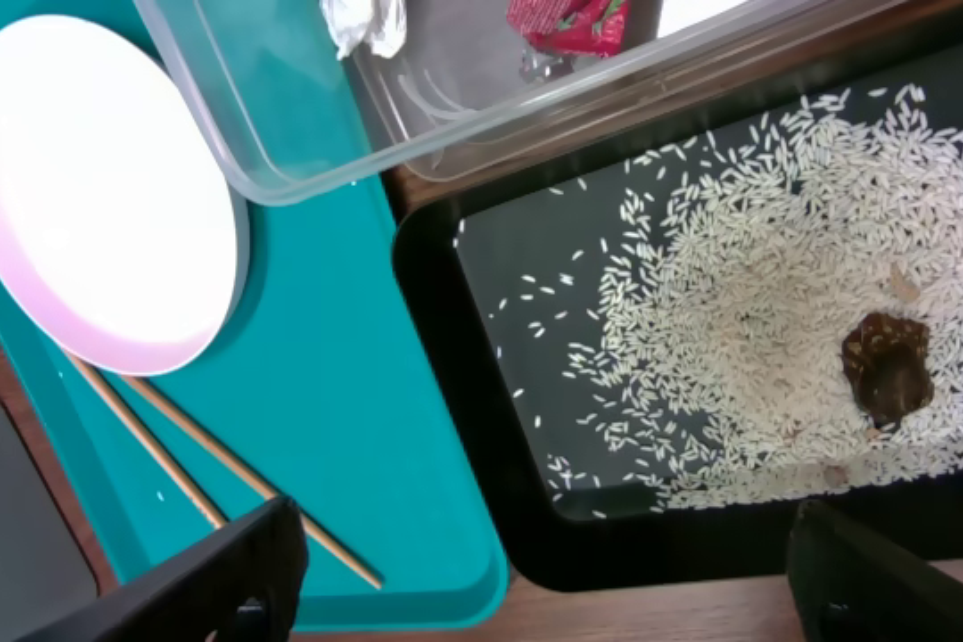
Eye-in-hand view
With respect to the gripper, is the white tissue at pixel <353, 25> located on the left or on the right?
left
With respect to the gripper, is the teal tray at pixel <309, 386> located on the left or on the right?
left
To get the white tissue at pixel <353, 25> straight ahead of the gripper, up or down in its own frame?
up
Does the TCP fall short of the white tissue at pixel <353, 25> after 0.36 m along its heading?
no
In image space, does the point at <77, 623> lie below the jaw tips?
yes
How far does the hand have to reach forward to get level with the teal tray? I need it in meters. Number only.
0.207
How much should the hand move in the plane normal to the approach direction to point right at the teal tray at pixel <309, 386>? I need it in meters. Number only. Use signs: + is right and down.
[-0.133, 0.098]
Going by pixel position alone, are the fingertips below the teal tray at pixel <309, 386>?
yes
